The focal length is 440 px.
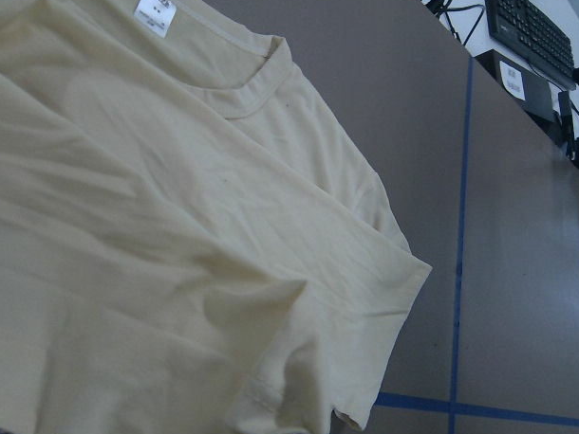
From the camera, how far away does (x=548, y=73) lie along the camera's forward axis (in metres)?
1.016

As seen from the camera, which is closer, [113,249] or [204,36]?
[113,249]

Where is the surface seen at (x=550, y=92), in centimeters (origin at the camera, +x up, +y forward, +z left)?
(23.4, 83.3, -48.9)

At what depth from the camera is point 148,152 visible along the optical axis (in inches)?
9.61

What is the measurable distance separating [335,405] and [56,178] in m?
0.213

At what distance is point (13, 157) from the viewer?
0.657 ft

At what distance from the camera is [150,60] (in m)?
0.256

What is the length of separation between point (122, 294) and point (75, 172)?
0.065 metres

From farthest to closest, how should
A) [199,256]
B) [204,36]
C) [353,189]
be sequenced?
[353,189] → [204,36] → [199,256]

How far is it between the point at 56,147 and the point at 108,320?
8.8 centimetres

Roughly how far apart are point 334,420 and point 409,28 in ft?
1.229

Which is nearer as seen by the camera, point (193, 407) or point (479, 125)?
point (193, 407)

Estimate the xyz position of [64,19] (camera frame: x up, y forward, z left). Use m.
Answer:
(0.101, 0.226, 0.115)

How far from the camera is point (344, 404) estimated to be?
0.952 feet

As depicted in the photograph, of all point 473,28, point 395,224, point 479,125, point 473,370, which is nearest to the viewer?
point 395,224

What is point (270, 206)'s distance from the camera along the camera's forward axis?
0.294 metres

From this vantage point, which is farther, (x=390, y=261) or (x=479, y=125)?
(x=479, y=125)

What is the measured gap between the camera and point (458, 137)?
48.5cm

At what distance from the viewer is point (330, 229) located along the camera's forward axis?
0.324 meters

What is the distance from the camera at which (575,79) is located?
0.706 meters

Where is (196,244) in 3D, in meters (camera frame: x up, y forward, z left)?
(-0.016, 0.254, 0.053)

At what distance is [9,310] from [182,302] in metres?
0.081

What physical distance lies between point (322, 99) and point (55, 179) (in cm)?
20.5
